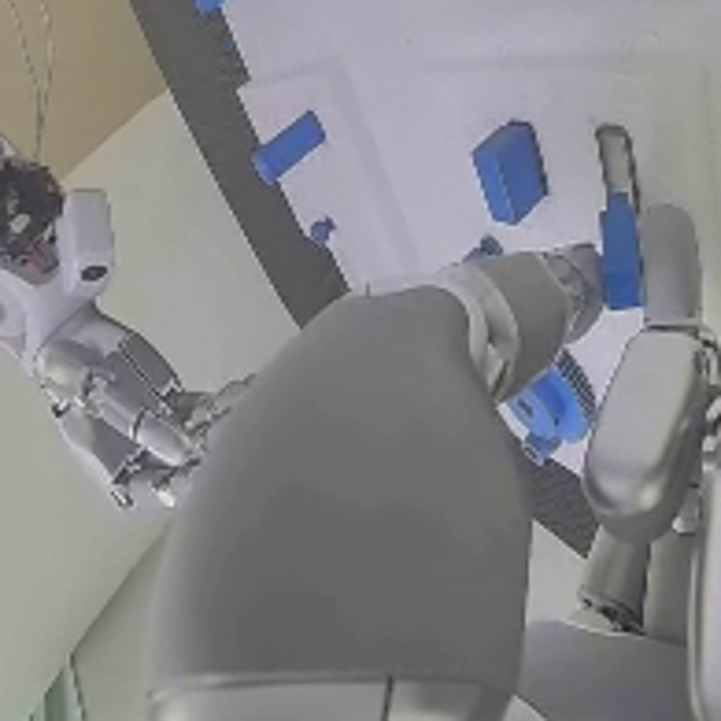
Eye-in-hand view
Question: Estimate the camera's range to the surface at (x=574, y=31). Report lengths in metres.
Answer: 0.11 m

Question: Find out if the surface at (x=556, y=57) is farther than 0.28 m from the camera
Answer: no

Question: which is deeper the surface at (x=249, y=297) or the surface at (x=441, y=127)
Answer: the surface at (x=249, y=297)

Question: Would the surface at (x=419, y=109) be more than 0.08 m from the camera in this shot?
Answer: yes

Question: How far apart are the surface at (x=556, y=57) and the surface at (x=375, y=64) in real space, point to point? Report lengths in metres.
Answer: 0.10 m

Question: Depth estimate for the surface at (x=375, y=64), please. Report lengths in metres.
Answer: 0.20 m

